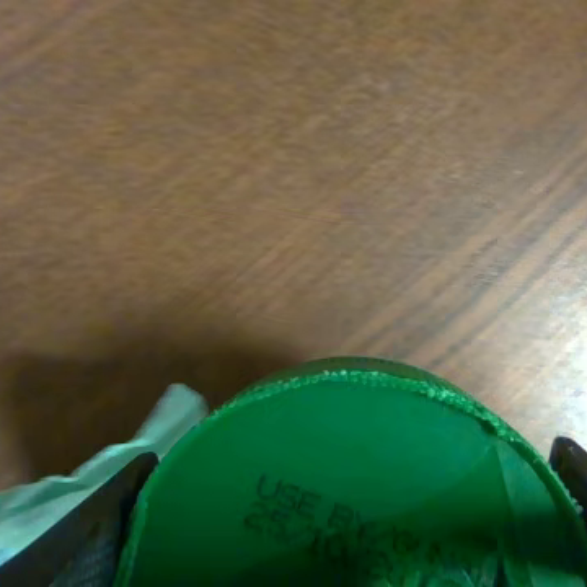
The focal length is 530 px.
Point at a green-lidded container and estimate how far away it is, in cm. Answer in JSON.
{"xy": [353, 480], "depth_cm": 7.4}
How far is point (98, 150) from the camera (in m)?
0.179
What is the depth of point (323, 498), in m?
0.074
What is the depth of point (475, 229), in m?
0.194
